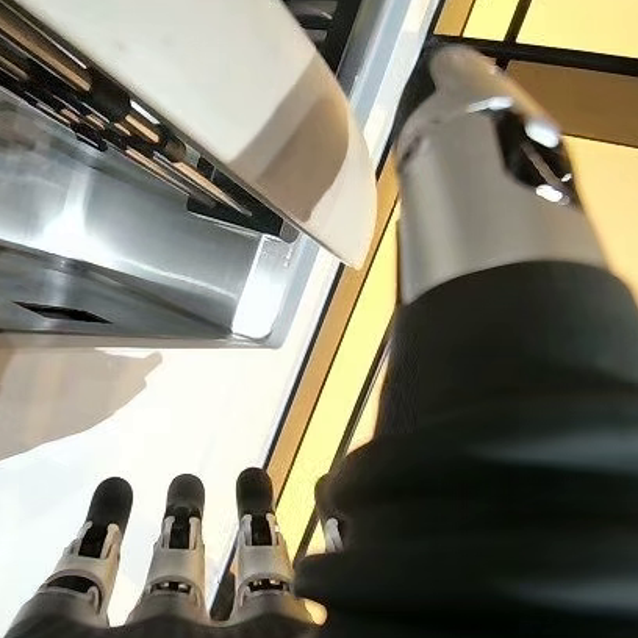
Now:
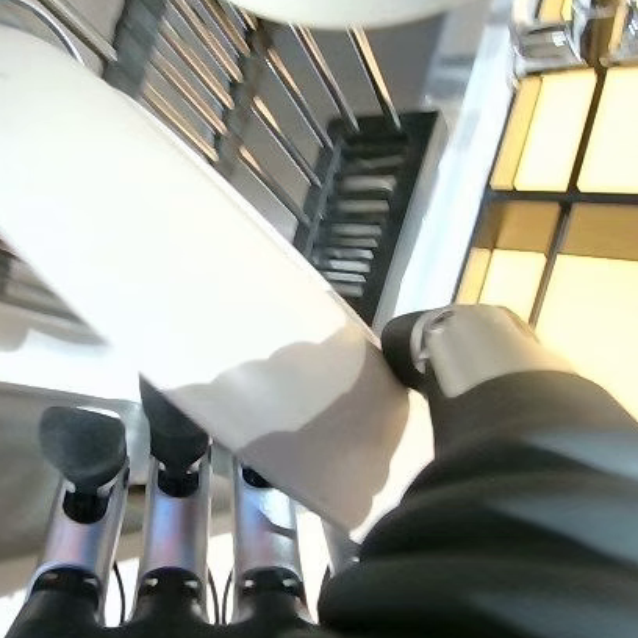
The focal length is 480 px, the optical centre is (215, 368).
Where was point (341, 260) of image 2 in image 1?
hidden
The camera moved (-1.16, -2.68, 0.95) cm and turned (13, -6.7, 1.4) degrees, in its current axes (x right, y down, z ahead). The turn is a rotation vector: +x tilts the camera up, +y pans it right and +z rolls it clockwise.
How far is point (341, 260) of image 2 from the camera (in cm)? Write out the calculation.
In image 1: hidden, so can't triangulate
Depth by eye ≈ 32.3 cm
